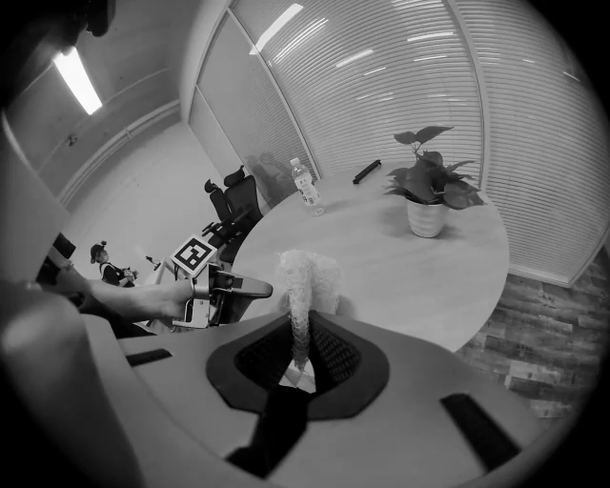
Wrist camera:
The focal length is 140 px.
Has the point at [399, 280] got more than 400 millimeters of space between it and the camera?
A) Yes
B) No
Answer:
B
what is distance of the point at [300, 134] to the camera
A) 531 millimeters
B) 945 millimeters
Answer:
B
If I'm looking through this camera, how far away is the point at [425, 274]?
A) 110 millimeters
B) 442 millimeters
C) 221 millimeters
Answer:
C
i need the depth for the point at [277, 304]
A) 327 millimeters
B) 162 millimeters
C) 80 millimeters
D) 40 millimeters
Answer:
A
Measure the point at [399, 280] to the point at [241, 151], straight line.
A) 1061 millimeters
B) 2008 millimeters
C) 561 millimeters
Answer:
B
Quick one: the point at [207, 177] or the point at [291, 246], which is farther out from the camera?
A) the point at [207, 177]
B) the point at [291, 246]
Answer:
A
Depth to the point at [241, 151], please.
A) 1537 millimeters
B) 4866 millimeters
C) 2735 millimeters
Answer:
A
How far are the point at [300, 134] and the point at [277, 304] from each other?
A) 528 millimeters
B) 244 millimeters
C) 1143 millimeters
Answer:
C
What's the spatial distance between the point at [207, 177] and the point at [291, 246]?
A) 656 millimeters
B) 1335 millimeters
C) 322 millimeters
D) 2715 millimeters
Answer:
D
